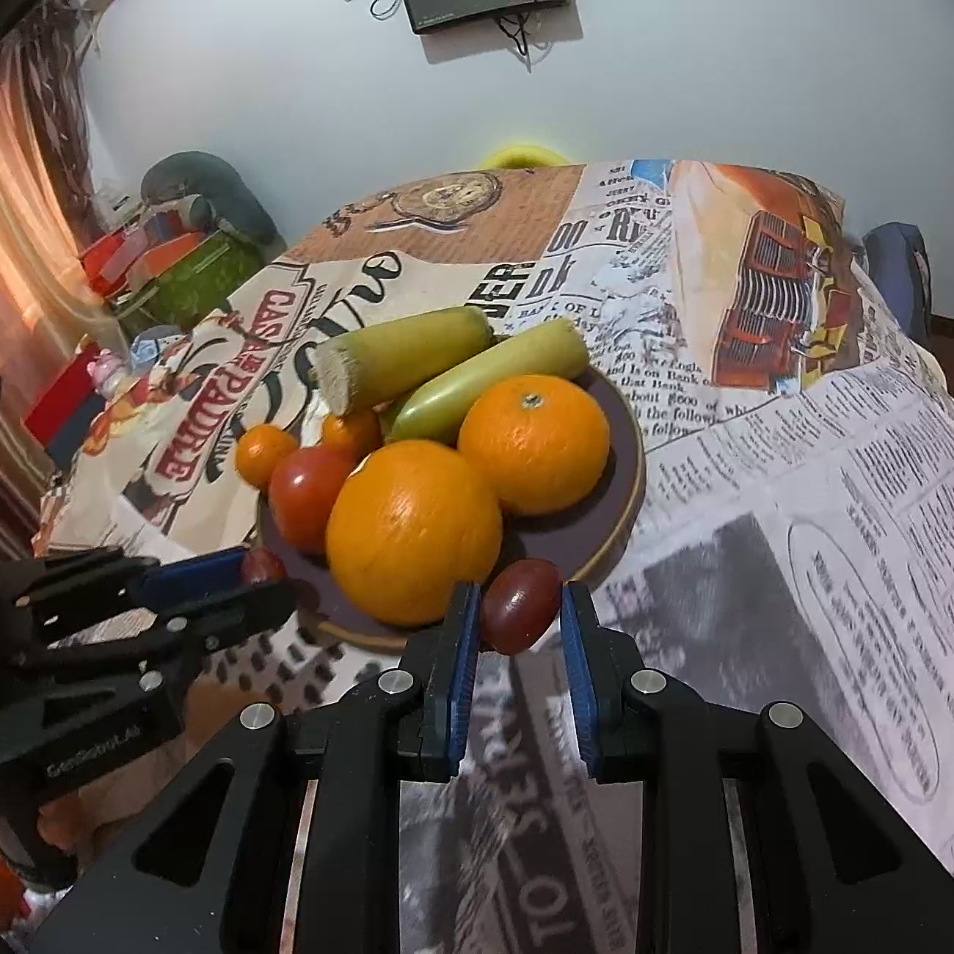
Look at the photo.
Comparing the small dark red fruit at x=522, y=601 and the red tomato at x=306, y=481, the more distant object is the red tomato.
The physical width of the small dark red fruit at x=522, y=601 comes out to 3 centimetres.
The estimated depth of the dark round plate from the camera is 18 centimetres.
